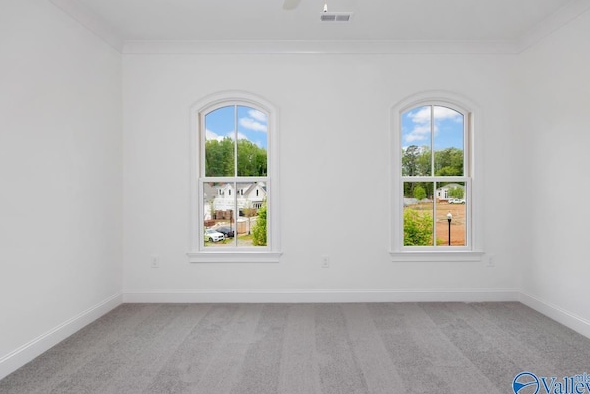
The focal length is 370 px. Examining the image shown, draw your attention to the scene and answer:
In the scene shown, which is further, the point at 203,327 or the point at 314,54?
the point at 314,54

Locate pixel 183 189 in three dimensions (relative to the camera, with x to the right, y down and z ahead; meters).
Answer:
(-1.27, -0.08, 4.22)

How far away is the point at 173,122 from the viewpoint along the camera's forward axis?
4.21 meters

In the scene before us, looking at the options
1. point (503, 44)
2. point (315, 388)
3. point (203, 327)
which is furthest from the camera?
point (503, 44)

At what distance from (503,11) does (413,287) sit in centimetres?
293

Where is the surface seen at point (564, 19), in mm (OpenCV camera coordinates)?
(2500, -1646, 3422)

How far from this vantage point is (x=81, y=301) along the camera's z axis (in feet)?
11.3

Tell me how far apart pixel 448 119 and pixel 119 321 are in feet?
13.6

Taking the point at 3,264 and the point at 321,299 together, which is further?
the point at 321,299

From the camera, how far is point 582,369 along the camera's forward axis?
264cm

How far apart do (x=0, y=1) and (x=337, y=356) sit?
346 cm

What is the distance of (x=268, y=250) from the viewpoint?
4246 mm

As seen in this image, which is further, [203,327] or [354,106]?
[354,106]

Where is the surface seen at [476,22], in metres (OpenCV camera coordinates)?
(1.81, -1.74, 3.69)

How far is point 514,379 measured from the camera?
249cm

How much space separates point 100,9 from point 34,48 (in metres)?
0.88

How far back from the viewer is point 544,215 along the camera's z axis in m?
3.79

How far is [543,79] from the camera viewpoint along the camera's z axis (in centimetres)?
377

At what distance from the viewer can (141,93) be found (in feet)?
13.7

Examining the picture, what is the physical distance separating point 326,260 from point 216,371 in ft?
6.24

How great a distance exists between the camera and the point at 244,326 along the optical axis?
3472mm

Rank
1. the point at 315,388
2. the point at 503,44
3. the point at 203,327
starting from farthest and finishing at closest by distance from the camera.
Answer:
the point at 503,44 → the point at 203,327 → the point at 315,388

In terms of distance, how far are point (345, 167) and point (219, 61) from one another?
73.5 inches
